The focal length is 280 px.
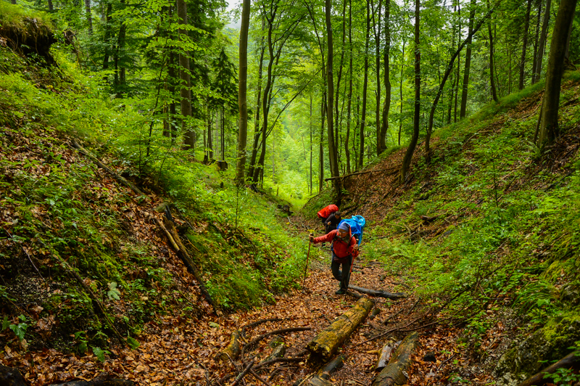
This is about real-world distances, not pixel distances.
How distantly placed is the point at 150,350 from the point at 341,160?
26297 millimetres

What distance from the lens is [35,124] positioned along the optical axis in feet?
18.2

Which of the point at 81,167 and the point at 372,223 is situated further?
the point at 372,223

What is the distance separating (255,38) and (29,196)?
67.4 feet

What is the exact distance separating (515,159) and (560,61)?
308 cm

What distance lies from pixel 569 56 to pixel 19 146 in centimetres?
2576

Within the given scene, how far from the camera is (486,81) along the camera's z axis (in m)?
26.8

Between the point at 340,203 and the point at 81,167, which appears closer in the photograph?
the point at 81,167

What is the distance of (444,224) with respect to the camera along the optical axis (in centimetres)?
995

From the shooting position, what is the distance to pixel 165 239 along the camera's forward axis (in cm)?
569

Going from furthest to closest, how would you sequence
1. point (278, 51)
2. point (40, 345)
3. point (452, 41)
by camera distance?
point (278, 51) > point (452, 41) > point (40, 345)

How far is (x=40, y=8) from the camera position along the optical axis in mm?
18172

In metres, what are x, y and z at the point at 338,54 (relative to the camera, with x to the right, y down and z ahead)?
(3.39, -9.58, 19.72)

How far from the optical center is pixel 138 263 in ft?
15.8

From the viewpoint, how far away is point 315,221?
18438 millimetres

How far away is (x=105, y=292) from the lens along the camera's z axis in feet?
13.0

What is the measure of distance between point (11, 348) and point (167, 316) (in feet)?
6.53

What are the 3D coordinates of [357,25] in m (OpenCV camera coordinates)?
(4.60, -11.47, 19.52)

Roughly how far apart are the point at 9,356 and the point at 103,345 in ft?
3.05

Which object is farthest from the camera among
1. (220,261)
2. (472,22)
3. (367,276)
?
(472,22)

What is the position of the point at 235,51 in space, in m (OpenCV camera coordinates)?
(-5.32, -13.77, 27.61)

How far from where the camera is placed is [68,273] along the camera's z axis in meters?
3.68

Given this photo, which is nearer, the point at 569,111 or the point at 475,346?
the point at 475,346
